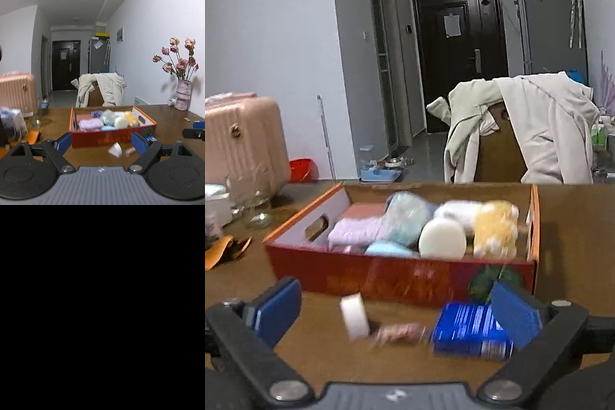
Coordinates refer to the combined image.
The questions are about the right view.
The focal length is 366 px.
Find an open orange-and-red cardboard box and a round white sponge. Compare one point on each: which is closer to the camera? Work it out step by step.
Open orange-and-red cardboard box: pixel (397, 276), depth ~ 39.0 cm
Round white sponge: pixel (441, 238), depth ~ 45.7 cm
Compare the depths: 39.0 < 45.7
Closer to the camera: open orange-and-red cardboard box
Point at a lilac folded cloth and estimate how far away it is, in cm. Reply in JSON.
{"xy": [354, 230], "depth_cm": 51.9}
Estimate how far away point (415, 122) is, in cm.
484.2
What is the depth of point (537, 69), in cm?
281.0
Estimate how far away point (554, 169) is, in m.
1.12
